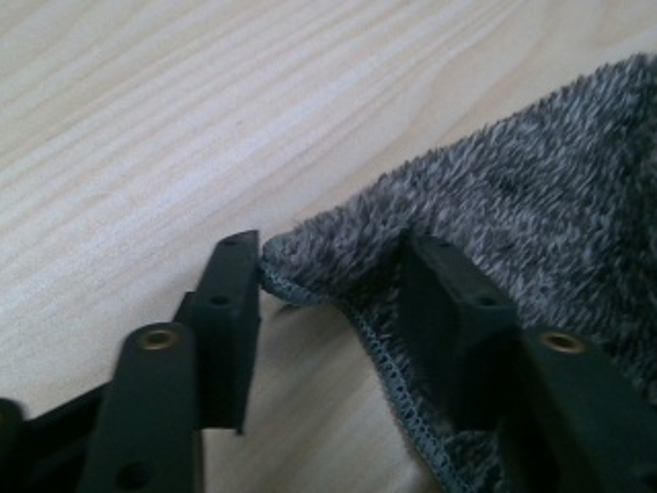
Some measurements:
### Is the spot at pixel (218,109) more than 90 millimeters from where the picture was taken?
Yep.

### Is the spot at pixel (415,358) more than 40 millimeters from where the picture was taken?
Yep.

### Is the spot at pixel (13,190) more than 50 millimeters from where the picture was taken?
Yep.

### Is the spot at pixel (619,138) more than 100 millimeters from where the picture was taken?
Yep.

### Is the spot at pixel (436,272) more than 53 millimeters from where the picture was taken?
Yep.

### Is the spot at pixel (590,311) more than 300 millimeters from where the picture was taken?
Nope.

